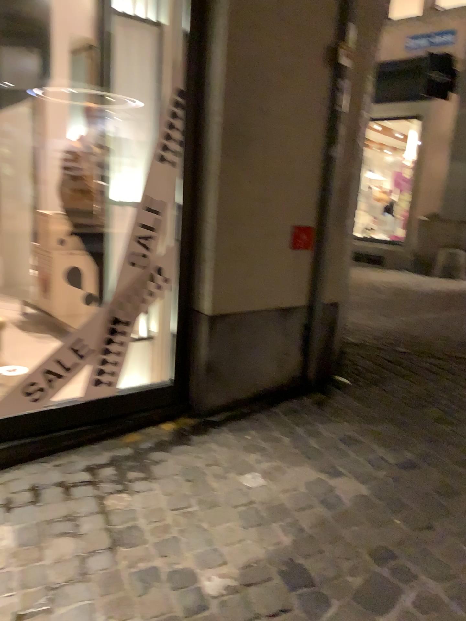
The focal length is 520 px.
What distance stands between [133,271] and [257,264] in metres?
0.63

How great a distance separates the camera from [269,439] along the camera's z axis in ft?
7.64

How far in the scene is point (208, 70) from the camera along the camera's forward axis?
2.21 m

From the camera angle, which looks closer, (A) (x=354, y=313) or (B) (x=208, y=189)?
(B) (x=208, y=189)

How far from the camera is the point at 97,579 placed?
5.06 feet

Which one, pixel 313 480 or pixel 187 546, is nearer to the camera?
pixel 187 546

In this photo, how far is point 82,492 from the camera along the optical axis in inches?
75.8

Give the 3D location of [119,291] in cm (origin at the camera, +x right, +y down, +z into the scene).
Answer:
(-50, -6, 229)

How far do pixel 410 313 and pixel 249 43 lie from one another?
2.83m

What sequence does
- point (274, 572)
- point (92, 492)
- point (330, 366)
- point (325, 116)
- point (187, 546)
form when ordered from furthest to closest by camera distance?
point (330, 366)
point (325, 116)
point (92, 492)
point (187, 546)
point (274, 572)

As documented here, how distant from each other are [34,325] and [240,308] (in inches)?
87.7

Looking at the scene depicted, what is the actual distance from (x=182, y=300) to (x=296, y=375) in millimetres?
846

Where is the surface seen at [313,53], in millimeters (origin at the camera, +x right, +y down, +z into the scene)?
(397, -1227, 2527)

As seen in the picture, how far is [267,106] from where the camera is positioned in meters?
2.43

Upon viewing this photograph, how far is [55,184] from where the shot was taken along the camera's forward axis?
412 centimetres

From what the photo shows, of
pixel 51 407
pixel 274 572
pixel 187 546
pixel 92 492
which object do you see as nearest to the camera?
pixel 274 572

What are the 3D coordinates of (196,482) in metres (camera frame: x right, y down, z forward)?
(-0.14, 0.70, 2.01)

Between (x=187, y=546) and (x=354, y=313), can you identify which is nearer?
(x=187, y=546)

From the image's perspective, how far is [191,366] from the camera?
2.51 meters

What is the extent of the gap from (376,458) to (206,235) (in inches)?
48.2

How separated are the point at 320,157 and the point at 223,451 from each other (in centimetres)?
156

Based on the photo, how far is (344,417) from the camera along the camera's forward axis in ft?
8.22

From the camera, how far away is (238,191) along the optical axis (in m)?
2.44
